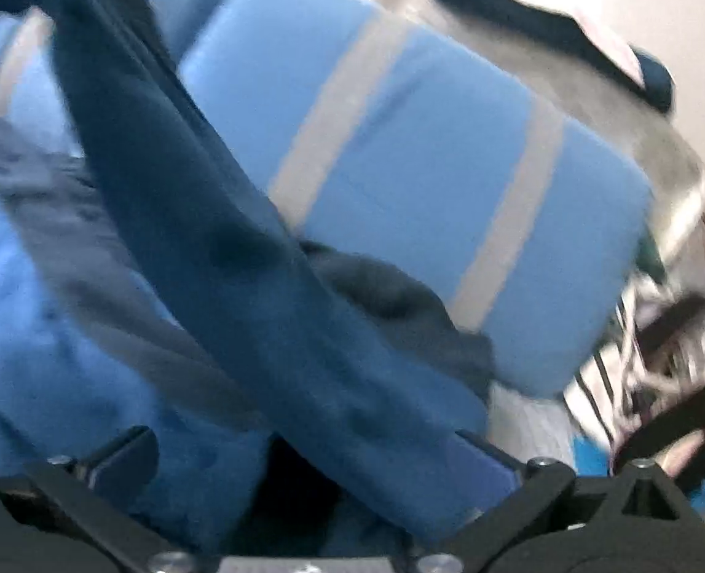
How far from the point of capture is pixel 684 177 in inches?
22.96

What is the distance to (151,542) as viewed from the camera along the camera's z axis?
0.183 ft

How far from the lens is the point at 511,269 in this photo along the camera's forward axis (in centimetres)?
48.1

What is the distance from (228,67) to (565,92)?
0.460m

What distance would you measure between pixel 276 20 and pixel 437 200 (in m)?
0.266

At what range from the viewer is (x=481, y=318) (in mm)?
490

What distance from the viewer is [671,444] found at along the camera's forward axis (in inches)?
15.27

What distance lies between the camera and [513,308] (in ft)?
1.605

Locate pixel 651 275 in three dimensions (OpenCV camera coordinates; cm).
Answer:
(41.5, -2.3, 53.4)

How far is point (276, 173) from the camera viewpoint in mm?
453

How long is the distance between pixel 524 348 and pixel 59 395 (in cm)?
46.7

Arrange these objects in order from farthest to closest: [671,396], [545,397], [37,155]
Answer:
[545,397], [671,396], [37,155]

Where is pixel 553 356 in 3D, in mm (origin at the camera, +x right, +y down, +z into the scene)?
(242, 79, 507)

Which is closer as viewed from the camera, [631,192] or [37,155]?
[37,155]

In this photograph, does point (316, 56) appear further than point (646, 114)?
No

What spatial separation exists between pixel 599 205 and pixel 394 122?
10.28 inches

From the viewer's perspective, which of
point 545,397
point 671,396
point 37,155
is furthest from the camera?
point 545,397

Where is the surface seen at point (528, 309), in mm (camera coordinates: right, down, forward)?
(200, 23, 491)

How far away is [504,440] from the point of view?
41.4 centimetres

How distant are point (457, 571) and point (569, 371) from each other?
532 mm

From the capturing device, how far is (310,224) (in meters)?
0.462

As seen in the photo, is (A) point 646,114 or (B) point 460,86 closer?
(B) point 460,86

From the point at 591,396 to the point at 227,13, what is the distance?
62.0 cm
